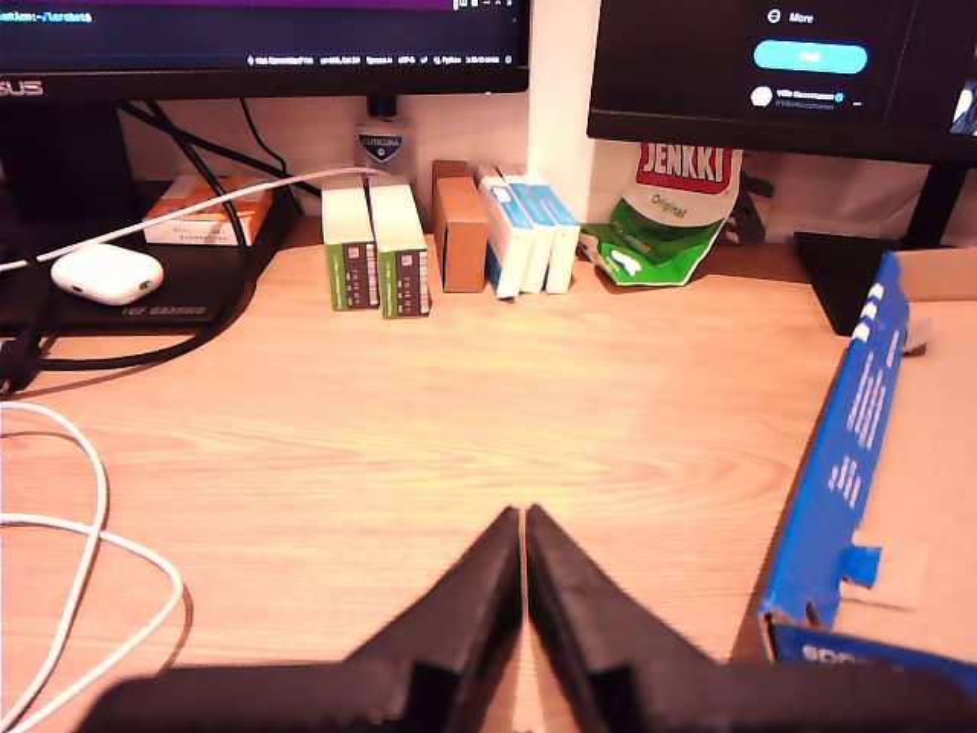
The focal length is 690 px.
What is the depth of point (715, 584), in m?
0.28
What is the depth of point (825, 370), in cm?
43.1
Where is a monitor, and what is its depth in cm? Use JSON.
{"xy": [822, 77], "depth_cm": 43.1}
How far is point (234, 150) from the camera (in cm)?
58.3
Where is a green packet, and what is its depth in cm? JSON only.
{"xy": [666, 222], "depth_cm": 55.8}
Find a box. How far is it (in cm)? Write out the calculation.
Pixel: (347, 229)
Endpoints: (325, 247), (372, 240)
Size in the image = √((372 - 325)² + (247 - 240)²) = 48 px
Physical size ≈ 3.0 cm
Distance from the camera = focal length × physical size / size in the image = 690 × 3.0 / 48 = 43.1 cm
